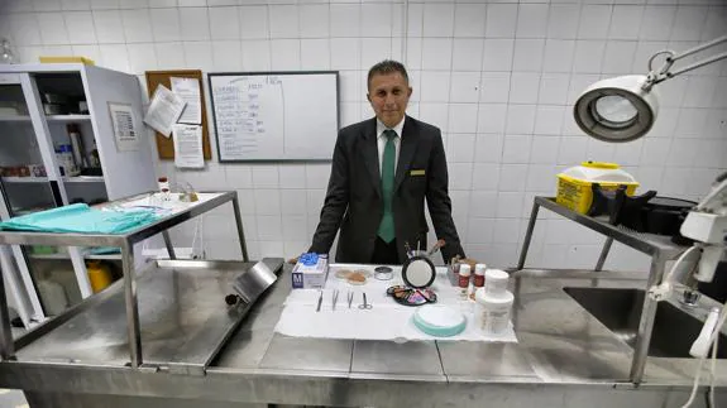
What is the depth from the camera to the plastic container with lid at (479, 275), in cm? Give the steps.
Edges: (481, 263), (477, 287)
Actual size parallel to the image plane: about 8.3 cm
Size in pixels = sqrt((481 - 477)^2 + (287 - 263)^2) = 24 px
Focal length: about 300 px
Depth = focal length * actual size / size in pixels = 300 * 8.3 / 24 = 103.8 cm
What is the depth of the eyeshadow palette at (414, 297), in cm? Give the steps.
Edges: (386, 292), (436, 299)
Actual size parallel to the image plane: about 17.5 cm
Size in pixels = sqrt((436 - 386)^2 + (299 - 292)^2) = 50 px
Depth = focal length * actual size / size in pixels = 300 * 17.5 / 50 = 105.0 cm
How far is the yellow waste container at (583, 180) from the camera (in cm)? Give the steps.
Edges: (557, 202), (628, 172)
Actual size parallel to the image plane: about 23.6 cm
Size in pixels = sqrt((628 - 557)^2 + (202 - 172)^2) = 77 px
Depth = focal length * actual size / size in pixels = 300 * 23.6 / 77 = 91.9 cm
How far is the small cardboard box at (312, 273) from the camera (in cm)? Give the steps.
Edges: (292, 270), (328, 270)
Actual size parallel to the image plane: about 13.4 cm
Size in pixels = 328 - 292 = 36 px
Depth = focal length * actual size / size in pixels = 300 * 13.4 / 36 = 111.7 cm
